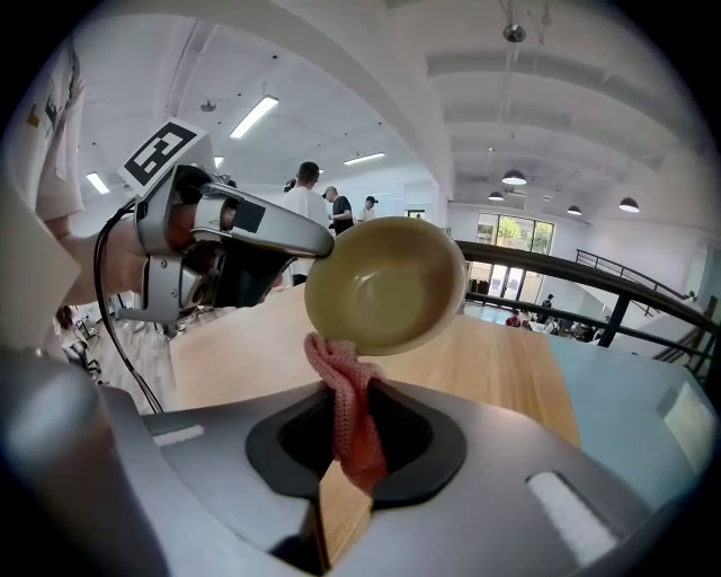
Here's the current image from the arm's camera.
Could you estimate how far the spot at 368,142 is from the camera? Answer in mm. Roughly 4127 mm from the viewpoint.
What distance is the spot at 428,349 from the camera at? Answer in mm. Somewhere near 458 mm.
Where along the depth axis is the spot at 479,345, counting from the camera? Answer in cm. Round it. Estimated at 45 cm.
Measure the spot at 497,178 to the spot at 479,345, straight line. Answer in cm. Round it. They're about 798 cm apart.
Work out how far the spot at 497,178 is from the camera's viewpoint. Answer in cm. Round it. About 476 cm.
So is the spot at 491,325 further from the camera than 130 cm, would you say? No
